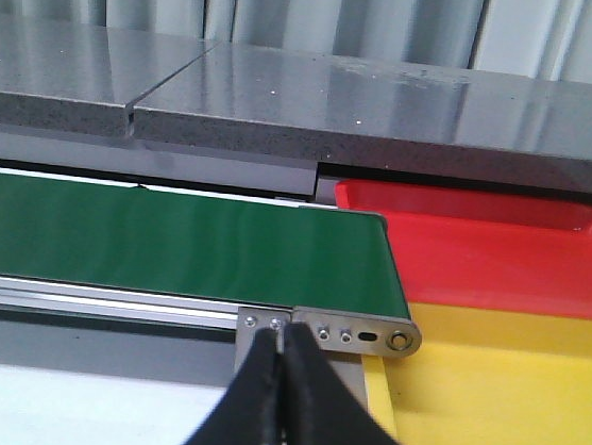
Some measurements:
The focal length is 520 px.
To grasp the yellow tray at (506, 406), the jaws have to slide right.
Aiming the end effector at the yellow tray at (506, 406) requires, in the camera image, a move down.
The forward offset of the yellow tray at (506, 406) from the gripper's fingertips along the tool axis is 0.196 metres.
